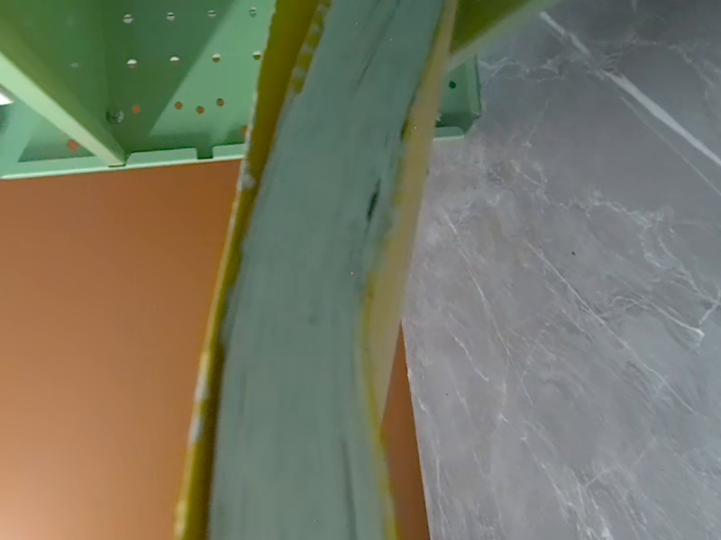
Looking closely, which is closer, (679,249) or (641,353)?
(679,249)

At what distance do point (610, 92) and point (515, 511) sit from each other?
1.021 feet

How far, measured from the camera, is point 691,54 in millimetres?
276

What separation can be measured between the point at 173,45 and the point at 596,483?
0.38 meters

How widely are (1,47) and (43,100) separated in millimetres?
54

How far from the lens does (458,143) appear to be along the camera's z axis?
0.51 metres

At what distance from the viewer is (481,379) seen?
52.7cm

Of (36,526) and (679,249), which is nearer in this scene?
(679,249)

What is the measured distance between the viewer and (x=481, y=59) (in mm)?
456

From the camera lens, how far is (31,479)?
2.215ft

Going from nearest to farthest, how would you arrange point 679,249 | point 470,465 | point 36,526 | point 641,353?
point 679,249 → point 641,353 → point 470,465 → point 36,526

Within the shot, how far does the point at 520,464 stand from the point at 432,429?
0.18 m

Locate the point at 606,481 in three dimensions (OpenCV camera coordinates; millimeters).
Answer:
(138, 112, 382)

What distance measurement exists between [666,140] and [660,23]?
0.05m

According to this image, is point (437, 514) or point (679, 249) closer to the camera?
point (679, 249)

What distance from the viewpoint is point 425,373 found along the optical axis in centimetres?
66.1

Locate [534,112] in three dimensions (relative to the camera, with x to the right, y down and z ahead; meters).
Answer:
(0.108, -0.096, 0.397)

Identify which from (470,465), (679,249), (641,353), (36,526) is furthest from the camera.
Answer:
(36,526)

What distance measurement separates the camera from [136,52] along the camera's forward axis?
404 mm

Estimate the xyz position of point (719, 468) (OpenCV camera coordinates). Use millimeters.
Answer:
(155, 80, 297)

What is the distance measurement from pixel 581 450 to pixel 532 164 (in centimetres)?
16.9

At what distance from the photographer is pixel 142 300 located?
0.71 m

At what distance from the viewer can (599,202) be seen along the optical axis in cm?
34.9
